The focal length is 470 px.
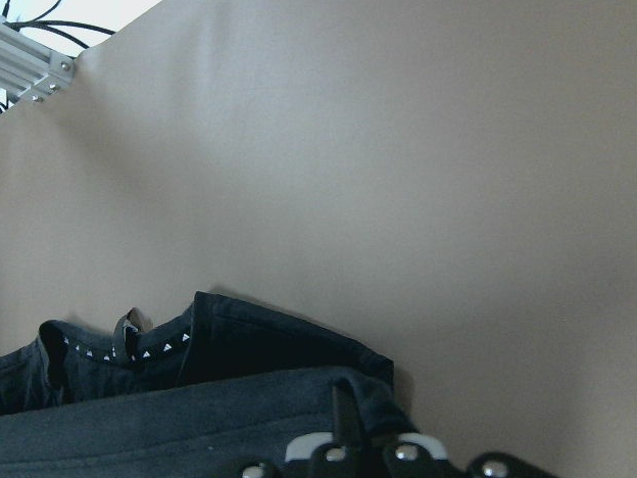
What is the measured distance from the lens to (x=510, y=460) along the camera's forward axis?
0.334 ft

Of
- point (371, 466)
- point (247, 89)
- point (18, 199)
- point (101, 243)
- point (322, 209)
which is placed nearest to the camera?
point (371, 466)

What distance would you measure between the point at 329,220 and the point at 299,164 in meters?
0.045

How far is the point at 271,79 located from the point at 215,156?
0.069 metres

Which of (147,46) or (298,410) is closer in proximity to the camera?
(298,410)

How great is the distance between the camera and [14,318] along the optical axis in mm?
456

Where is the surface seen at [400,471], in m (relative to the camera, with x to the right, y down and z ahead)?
(0.018, 0.050, 0.102)

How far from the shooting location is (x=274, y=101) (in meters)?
0.325

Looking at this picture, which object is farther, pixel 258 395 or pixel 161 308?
pixel 161 308

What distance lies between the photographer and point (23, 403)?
397mm

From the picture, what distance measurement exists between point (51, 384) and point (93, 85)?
0.885 feet

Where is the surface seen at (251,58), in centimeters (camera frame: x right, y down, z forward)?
(-4.8, -13.0, 34.1)

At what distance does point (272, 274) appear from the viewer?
0.304 m

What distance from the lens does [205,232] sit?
0.339 meters

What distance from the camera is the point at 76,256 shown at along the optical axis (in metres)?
0.418

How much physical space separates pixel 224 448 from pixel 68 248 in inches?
12.24

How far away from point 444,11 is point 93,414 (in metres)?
0.279

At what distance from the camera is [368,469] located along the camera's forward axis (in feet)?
0.343

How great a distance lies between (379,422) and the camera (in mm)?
130

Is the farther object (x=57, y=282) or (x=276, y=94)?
(x=57, y=282)

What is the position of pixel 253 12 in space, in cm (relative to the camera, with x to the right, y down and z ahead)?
(-4.7, -16.5, 34.5)

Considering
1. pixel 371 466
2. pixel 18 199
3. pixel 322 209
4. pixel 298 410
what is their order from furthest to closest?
1. pixel 18 199
2. pixel 322 209
3. pixel 298 410
4. pixel 371 466

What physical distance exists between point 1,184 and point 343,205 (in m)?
0.421
